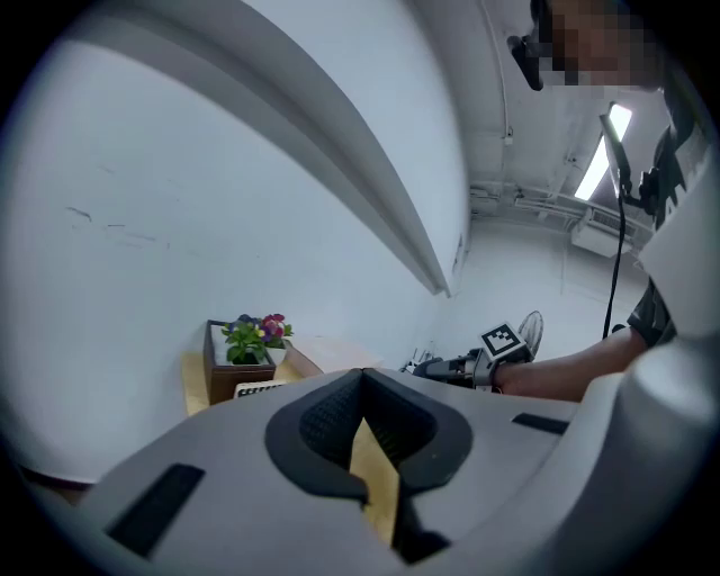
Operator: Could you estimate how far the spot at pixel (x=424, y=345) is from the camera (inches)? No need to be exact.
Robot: 94 inches.
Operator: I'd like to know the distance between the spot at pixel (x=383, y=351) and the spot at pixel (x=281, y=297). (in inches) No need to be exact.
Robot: 39 inches.
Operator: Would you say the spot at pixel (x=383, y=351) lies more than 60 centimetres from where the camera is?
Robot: Yep.
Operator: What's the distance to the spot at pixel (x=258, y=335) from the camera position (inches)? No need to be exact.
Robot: 12 inches.
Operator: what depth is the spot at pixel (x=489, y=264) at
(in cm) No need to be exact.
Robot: 240 centimetres.
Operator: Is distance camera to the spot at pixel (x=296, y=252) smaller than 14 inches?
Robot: Nope.
